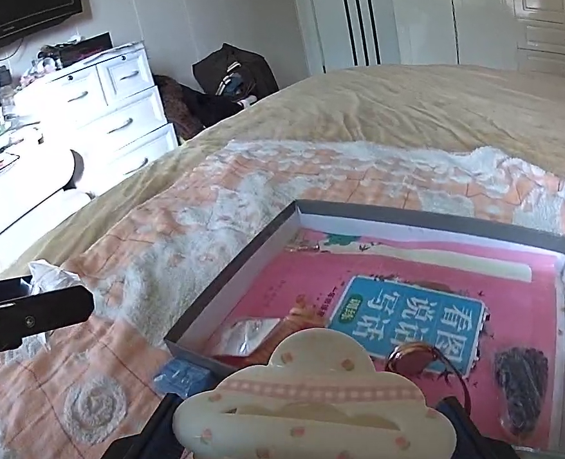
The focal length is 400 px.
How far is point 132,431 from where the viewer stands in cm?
25.6

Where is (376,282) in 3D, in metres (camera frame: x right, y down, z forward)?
(0.085, 0.047, 0.348)

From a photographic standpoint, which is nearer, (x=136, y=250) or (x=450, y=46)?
(x=136, y=250)

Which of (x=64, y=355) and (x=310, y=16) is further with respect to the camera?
(x=310, y=16)

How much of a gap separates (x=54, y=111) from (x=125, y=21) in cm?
81.6

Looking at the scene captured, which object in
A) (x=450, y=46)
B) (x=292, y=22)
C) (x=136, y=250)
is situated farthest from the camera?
(x=292, y=22)

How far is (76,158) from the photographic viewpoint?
4.491 feet

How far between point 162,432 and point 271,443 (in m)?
0.029

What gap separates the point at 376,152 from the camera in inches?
24.89

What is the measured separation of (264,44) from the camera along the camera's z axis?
2.851 meters

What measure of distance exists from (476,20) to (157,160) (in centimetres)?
223.8

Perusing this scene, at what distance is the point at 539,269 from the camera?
319mm

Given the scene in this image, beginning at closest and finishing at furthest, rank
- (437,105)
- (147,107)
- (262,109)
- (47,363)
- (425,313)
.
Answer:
(425,313), (47,363), (437,105), (262,109), (147,107)

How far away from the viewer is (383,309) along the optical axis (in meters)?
0.317

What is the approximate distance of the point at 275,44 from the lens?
296.2 centimetres

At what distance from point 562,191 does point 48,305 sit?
0.504m

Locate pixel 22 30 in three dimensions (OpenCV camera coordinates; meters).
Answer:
(-1.090, -0.894, 1.245)

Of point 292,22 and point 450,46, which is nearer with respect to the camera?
point 450,46

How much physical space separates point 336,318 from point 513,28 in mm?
2553

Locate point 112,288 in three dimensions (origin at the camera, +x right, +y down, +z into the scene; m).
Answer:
(-0.206, 0.065, 0.445)

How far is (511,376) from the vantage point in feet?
0.666

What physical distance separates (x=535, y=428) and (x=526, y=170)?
0.374 meters

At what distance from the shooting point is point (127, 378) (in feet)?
1.001
